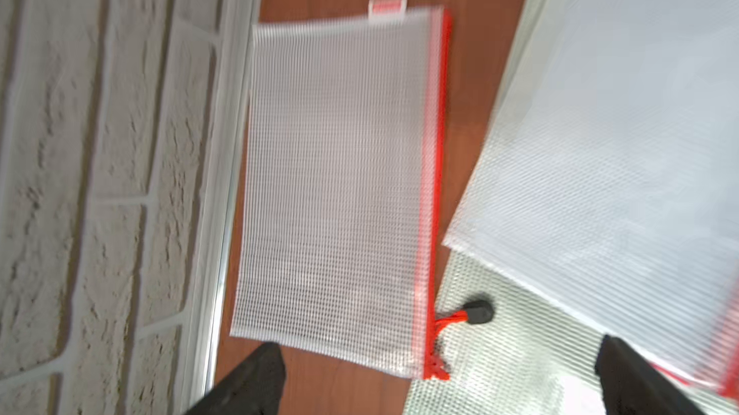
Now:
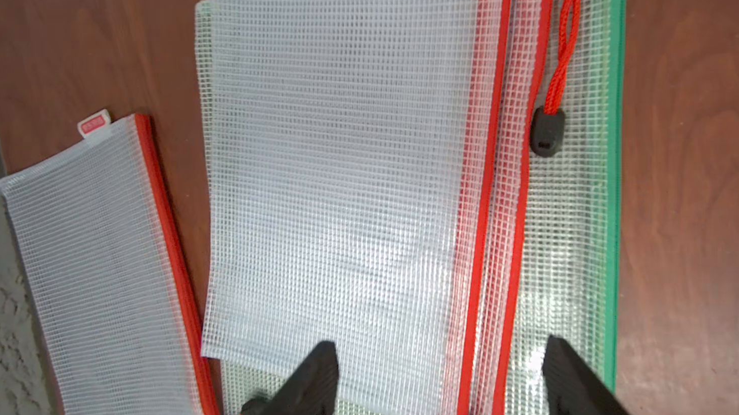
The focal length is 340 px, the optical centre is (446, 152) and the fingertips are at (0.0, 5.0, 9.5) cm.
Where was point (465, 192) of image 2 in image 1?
out of view
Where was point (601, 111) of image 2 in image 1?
out of view
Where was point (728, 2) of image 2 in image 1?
out of view
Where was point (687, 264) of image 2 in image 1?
out of view
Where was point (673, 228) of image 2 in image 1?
out of view
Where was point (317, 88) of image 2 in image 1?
[656, 47]
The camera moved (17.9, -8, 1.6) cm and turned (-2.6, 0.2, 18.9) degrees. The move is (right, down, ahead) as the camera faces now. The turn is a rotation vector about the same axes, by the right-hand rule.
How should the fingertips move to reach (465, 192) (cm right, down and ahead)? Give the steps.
Match in image 1: out of view, so can't triangulate
Depth by eye ≈ 17.3 cm
Right of the camera ≈ 0.9 cm
Down from the camera ≈ 1.9 cm
Offset = (right, down, depth) − fingertips = (0.9, 1.9, 17.3) − (0.0, 5.0, 9.5) = (0.9, -3.1, 7.8) cm
Between the fingers? no
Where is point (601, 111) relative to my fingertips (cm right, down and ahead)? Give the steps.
Match in image 1: out of view, so can't triangulate
Depth by eye ≈ 15.2 cm
Right of the camera = (x − centre x) × depth ÷ focal length = (601 − 446) × 15.2 ÷ 340 = 6.9 cm
Down from the camera = (y − centre y) × depth ÷ focal length = (111 − 152) × 15.2 ÷ 340 = -1.8 cm
Offset = (right, down, depth) − fingertips = (6.9, -1.8, 15.2) − (0.0, 5.0, 9.5) = (6.9, -6.8, 5.7) cm
Between the fingers? no
